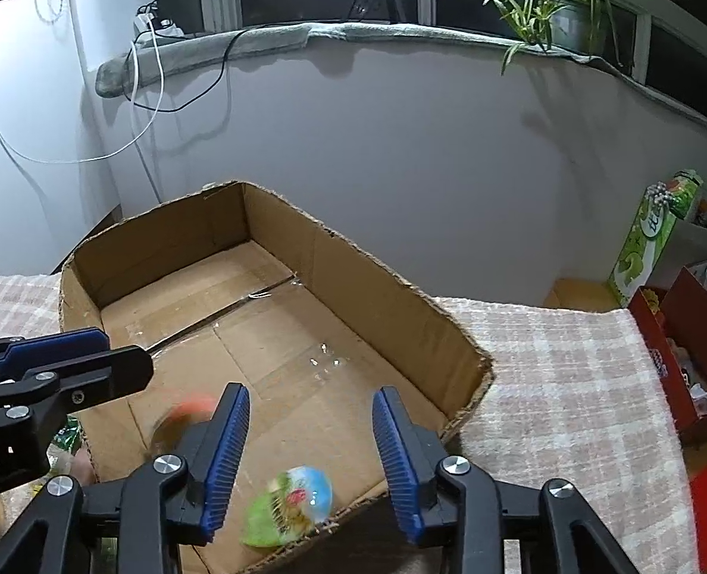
Does the point at <174, 0> lie farther from the camera than the point at <142, 470>?
Answer:
Yes
Does the point at <300, 104> lie farther from the camera than the point at <377, 530>?
Answer:
Yes
Does the point at <594, 201> lie farther from the camera than the point at <85, 309>?
Answer:
Yes
i need the depth for the point at <443, 161>
Answer in a sentence.
Answer:
The photo places the point at <443, 161> at a depth of 57.8cm.
